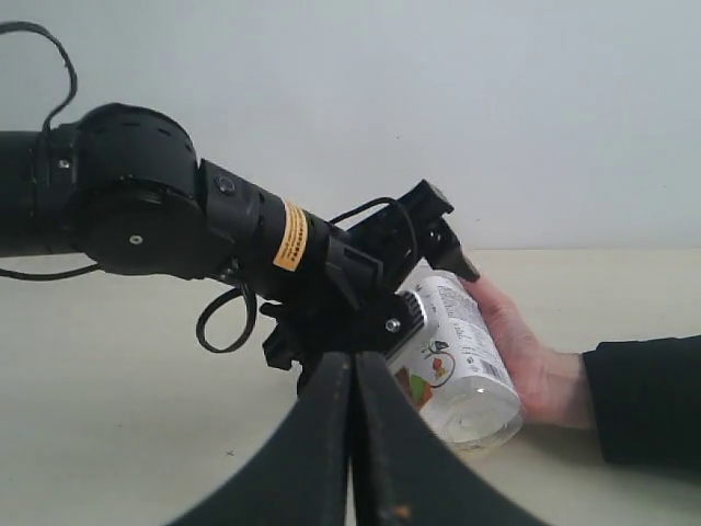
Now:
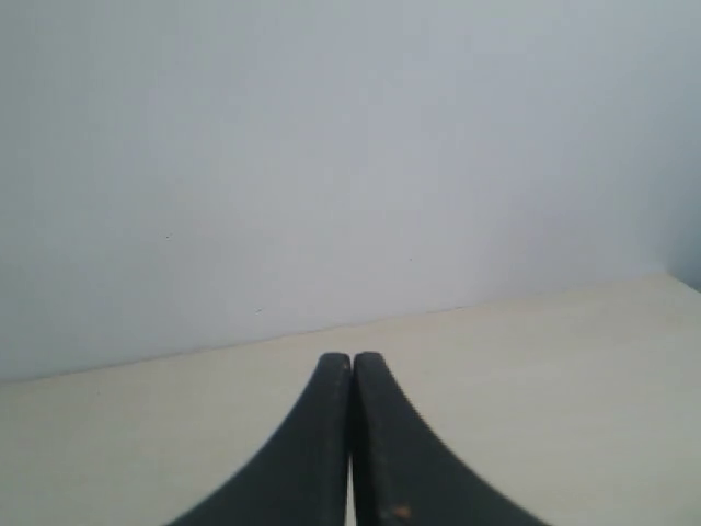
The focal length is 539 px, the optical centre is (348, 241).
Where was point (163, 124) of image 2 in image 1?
[411, 25]
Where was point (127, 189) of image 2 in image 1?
[369, 91]
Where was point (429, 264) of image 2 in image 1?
[686, 198]
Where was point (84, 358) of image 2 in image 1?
hidden
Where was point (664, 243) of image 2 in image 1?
out of view
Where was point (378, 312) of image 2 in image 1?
[609, 243]
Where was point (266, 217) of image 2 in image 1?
[501, 129]
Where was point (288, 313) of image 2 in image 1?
[508, 230]
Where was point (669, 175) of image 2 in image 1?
out of view
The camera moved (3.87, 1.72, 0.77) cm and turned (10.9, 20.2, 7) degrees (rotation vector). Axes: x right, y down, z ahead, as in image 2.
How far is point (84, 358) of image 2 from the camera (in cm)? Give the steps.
In image 1: hidden, so can't triangulate
Depth by eye ≈ 73.9 cm
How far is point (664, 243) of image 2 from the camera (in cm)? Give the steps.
In image 1: out of view, so can't triangulate
Depth by eye ≈ 73.2 cm
